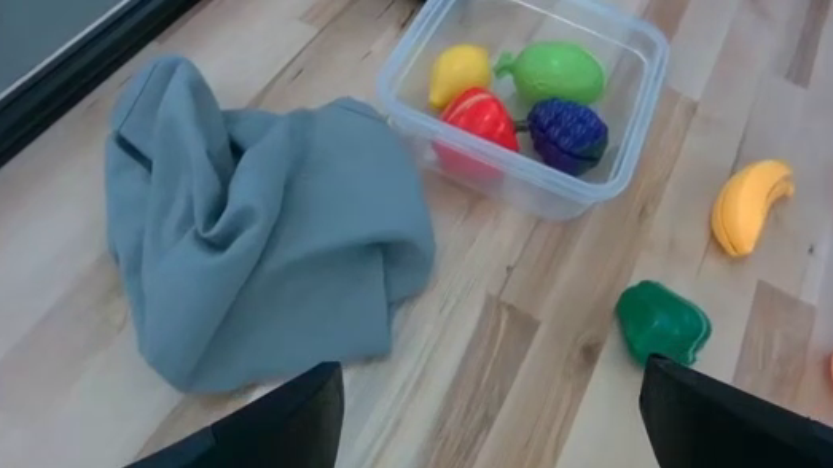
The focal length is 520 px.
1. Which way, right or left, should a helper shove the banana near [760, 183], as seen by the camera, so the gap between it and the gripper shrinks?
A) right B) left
B)
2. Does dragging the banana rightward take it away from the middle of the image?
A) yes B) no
A)
